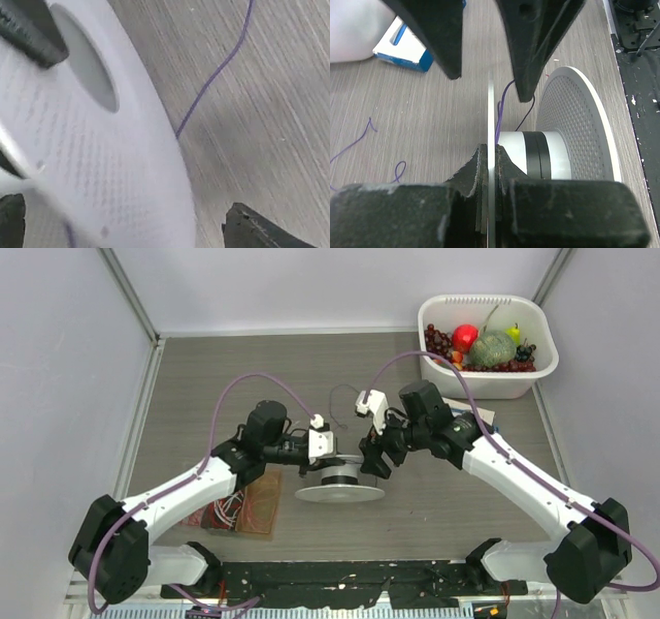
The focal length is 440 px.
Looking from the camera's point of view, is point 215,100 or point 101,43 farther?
point 215,100

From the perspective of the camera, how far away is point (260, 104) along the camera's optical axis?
0.30 metres

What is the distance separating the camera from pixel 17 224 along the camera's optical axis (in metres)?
0.14

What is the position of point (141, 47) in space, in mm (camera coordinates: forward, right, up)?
(308, -16, 52)

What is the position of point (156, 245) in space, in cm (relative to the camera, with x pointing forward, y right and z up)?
(16.6, -0.3, -4.6)

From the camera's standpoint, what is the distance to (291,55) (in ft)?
0.99

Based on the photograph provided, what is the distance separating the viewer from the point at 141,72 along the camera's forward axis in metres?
0.28

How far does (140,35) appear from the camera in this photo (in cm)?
30.9

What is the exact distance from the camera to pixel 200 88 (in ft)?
1.00

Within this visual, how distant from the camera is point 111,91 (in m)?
0.22

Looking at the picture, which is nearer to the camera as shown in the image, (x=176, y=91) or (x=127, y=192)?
(x=127, y=192)

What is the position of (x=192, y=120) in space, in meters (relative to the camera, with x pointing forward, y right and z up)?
(0.305, 0.018, 0.002)

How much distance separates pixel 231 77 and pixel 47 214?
156 millimetres

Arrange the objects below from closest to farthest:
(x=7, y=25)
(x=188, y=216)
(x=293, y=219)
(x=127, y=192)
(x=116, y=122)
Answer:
(x=7, y=25)
(x=127, y=192)
(x=116, y=122)
(x=188, y=216)
(x=293, y=219)

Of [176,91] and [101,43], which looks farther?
[176,91]

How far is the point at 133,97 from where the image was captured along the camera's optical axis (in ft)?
0.80

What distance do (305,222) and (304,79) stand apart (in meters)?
0.09

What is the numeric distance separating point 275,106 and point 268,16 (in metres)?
0.06

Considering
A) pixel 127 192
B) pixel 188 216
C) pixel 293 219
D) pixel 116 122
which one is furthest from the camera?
pixel 293 219

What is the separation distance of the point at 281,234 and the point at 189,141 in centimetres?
19.4

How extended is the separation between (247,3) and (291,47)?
4.2 centimetres

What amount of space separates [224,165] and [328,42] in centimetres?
10.5

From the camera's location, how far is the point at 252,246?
116 millimetres
